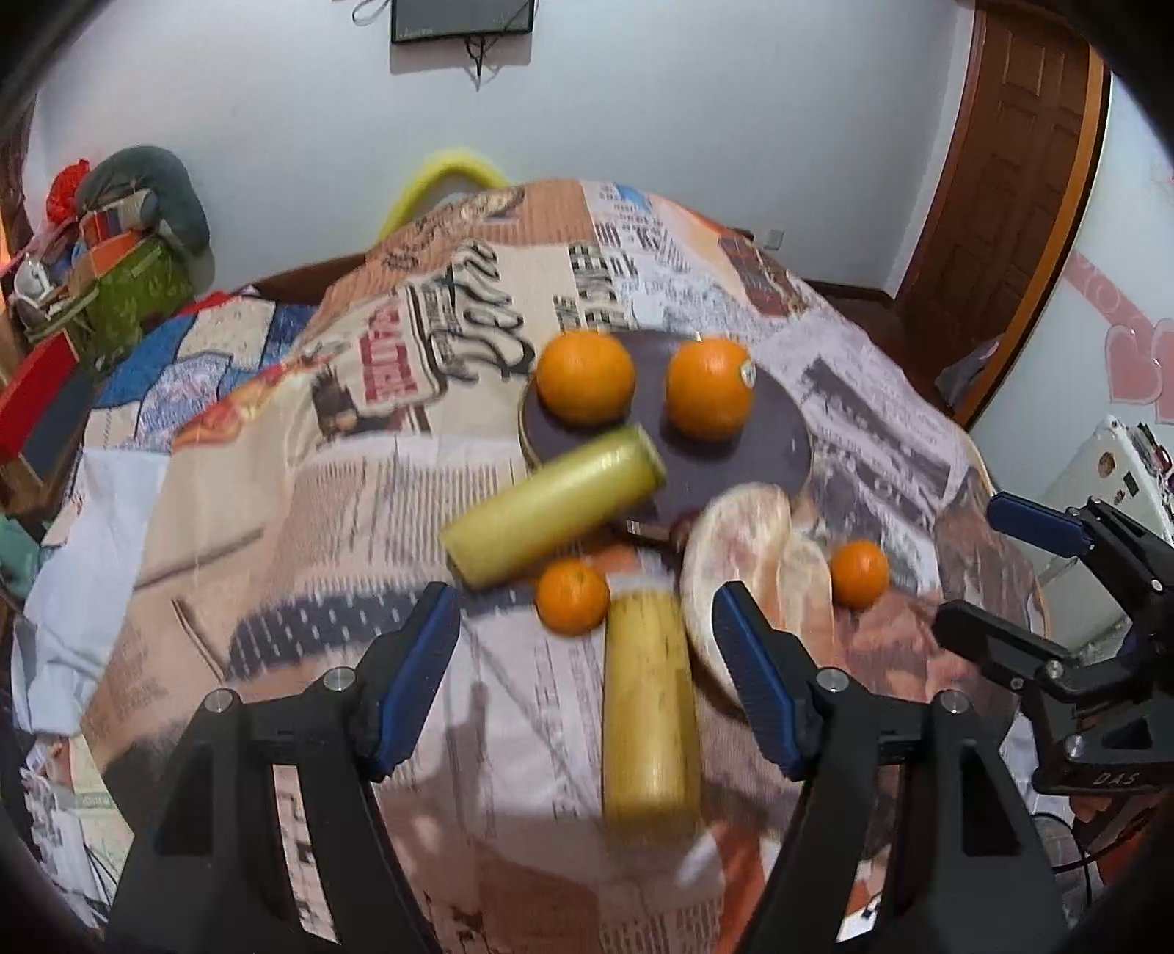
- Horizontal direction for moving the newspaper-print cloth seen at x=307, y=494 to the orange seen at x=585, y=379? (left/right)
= right
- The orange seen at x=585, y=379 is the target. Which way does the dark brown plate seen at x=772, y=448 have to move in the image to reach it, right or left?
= left
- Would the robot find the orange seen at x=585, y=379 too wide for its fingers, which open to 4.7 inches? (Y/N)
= N.
